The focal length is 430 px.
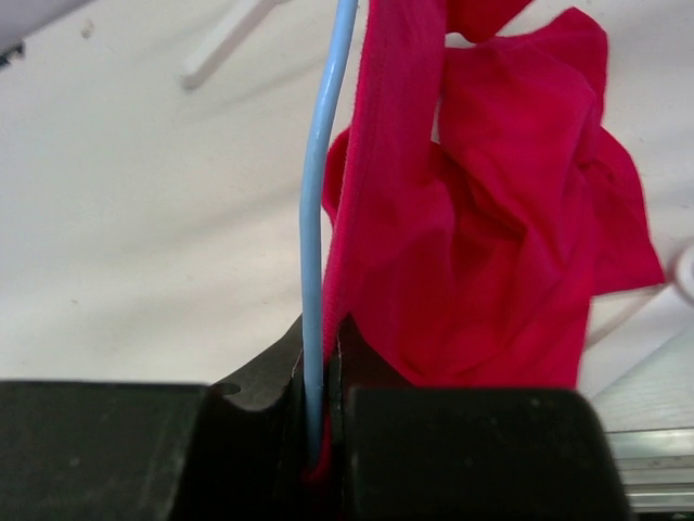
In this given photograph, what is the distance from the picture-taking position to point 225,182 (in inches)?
20.44

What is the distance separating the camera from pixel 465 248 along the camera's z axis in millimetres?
387

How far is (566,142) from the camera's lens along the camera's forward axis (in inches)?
14.04

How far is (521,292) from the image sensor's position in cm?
36.0

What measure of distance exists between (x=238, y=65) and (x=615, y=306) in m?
0.51

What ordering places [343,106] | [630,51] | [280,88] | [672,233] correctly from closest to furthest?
[672,233], [630,51], [343,106], [280,88]

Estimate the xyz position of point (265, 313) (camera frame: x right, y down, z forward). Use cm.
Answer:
(-9.0, 5.1, 46.8)

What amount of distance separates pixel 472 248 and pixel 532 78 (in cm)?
16.3

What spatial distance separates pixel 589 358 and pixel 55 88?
0.83m

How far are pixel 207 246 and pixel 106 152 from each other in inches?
9.81

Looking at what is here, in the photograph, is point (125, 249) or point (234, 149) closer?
point (234, 149)

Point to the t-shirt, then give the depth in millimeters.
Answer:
(488, 250), 380 millimeters

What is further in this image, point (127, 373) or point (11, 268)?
point (11, 268)

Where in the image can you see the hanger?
(316, 217)

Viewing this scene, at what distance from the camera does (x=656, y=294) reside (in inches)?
13.09

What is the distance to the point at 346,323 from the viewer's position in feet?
0.40

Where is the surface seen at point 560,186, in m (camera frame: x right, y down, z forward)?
(0.178, -0.067, 0.353)

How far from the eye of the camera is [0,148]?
71.1cm

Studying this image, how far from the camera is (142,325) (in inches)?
20.87
